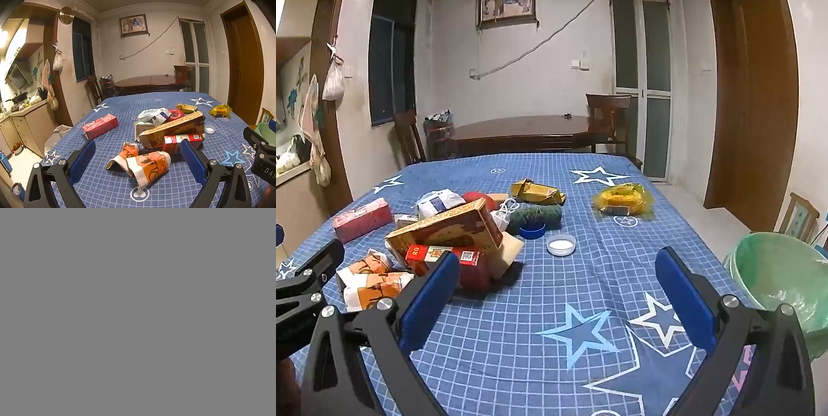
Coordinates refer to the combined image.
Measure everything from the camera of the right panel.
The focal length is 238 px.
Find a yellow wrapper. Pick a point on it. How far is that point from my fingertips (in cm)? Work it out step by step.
Where the fingertips would meet: at (561, 252), depth ≈ 12.9 cm
Yellow wrapper: at (625, 198), depth ≈ 40.2 cm
Forward = object depth - fingertip depth = 40.2 - 12.9 = 27.3 cm
Right of the fingertips ≈ 11.4 cm
Down from the fingertips ≈ -1.5 cm
Distance = √(forward² + right² + down²) = √(27.3² + 11.4² + (-1.5)²) = 29.6 cm
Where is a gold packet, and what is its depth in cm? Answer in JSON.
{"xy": [537, 193], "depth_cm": 44.6}
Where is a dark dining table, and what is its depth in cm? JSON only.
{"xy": [526, 132], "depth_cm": 120.4}
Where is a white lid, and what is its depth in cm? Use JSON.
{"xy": [562, 243], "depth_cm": 33.6}
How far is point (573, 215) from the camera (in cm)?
42.0
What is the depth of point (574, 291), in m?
0.248
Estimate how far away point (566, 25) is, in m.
1.891
